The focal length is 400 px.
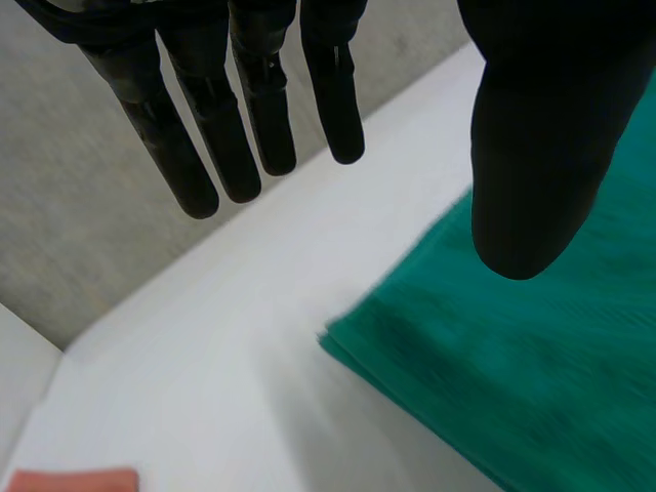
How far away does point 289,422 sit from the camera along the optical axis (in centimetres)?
27.5

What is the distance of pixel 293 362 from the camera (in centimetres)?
31.9

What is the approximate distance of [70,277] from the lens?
24.57 inches

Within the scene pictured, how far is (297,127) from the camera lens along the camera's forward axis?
0.699 meters

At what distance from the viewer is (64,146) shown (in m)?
0.575

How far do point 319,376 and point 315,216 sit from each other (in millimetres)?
258

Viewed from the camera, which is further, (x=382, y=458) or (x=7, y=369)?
(x=7, y=369)

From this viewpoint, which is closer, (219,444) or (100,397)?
(219,444)

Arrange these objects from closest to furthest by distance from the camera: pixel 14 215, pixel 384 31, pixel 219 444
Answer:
pixel 219 444 → pixel 14 215 → pixel 384 31

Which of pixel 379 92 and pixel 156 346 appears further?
pixel 379 92

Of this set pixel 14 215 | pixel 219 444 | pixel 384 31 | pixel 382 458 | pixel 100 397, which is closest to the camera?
pixel 382 458

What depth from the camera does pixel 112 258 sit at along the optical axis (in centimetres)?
64.1

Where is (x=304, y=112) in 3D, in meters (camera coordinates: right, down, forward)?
(-0.042, -0.238, 0.697)

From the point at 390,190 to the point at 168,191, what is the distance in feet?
1.243

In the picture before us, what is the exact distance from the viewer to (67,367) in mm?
566

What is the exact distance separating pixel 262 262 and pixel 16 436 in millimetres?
341

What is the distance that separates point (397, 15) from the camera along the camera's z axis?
714 millimetres

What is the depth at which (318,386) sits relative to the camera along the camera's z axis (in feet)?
0.934

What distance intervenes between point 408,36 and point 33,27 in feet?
1.907

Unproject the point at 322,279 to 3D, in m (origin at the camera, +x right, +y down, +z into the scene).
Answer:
(-0.006, 0.029, 0.389)

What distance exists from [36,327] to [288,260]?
0.455 metres

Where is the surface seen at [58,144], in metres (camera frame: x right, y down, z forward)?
(-0.388, -0.151, 0.572)

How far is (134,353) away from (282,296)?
216 mm
